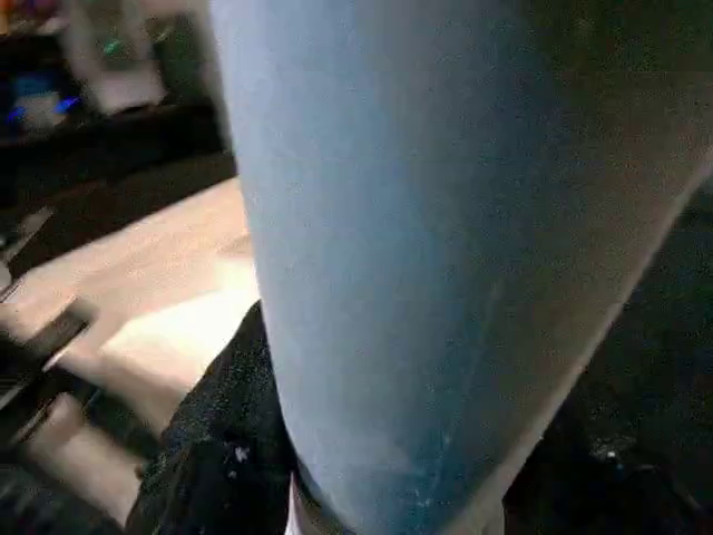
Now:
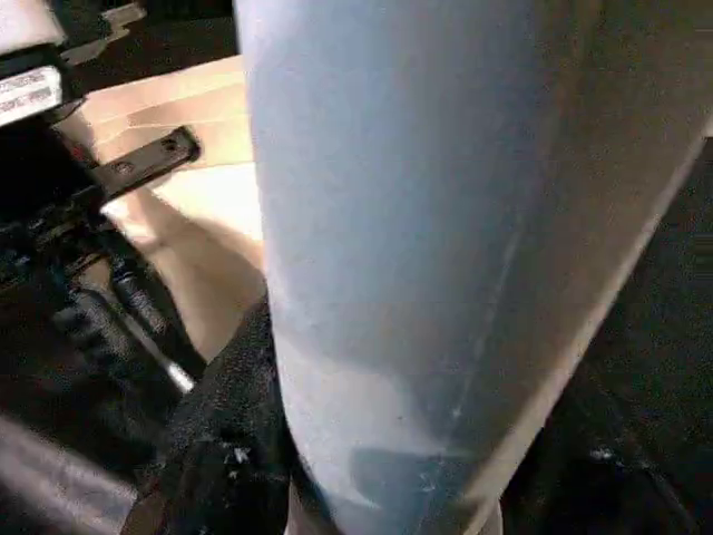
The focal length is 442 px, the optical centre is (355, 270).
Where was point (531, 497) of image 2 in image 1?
on the gripper
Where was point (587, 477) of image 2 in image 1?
on the gripper
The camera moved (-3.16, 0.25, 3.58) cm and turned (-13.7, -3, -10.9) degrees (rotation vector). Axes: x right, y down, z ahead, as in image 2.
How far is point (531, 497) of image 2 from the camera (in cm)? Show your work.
Match in image 1: it moves with the camera, so can't triangulate
Depth by eye: about 7.5 cm
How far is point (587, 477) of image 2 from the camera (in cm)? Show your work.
Match in image 1: it moves with the camera, so can't triangulate
Depth by eye: about 6.6 cm
